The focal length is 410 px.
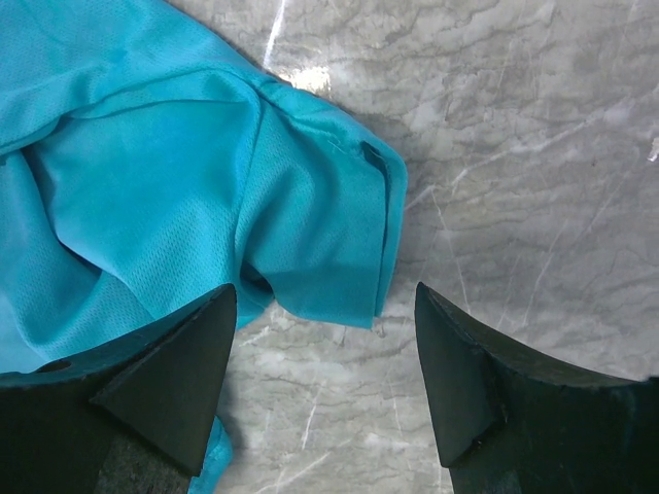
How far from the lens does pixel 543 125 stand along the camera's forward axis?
156mm

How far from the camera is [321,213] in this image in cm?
16.1

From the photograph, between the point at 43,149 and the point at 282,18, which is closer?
the point at 282,18

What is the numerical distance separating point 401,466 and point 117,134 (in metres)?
0.22

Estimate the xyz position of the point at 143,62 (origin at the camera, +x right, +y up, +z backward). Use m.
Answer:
(-0.077, 0.073, -0.160)

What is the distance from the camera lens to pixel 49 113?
176mm

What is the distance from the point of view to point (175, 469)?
9.4 cm

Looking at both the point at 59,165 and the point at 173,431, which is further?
the point at 59,165

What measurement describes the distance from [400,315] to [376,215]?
5.6cm

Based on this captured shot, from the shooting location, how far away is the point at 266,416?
222 millimetres

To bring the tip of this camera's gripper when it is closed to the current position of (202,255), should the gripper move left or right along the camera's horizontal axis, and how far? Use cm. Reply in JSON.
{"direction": "left", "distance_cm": 4.8}

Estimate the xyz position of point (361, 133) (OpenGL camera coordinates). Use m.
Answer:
(0.009, 0.039, -0.143)

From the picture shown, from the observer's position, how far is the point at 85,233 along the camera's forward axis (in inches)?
6.84

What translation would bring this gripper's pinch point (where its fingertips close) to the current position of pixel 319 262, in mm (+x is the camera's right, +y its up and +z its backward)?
(-2, 11, -15)

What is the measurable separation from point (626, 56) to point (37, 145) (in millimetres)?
254

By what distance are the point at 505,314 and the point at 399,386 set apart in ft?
0.21

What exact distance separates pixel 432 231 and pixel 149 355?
12.6 centimetres

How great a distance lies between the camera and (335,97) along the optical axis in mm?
167

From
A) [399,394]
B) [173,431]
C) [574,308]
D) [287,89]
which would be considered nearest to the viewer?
[173,431]

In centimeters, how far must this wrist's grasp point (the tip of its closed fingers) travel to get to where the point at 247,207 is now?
4.4

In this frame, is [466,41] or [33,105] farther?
[33,105]

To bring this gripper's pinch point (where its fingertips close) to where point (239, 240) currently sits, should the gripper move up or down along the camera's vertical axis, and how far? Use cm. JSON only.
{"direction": "up", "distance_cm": 2.0}

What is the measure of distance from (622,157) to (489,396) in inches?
5.15

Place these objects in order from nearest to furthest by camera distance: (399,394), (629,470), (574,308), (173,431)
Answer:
(629,470), (173,431), (574,308), (399,394)

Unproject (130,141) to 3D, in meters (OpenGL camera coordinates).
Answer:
(-0.095, 0.047, -0.184)

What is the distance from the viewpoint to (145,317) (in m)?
0.18

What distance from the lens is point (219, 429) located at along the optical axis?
0.718ft
